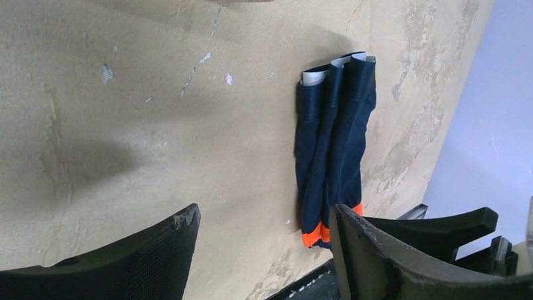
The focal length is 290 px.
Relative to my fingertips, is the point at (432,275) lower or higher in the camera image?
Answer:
lower
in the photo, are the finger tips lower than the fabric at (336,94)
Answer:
yes
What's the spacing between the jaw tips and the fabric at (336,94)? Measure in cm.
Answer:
12.3
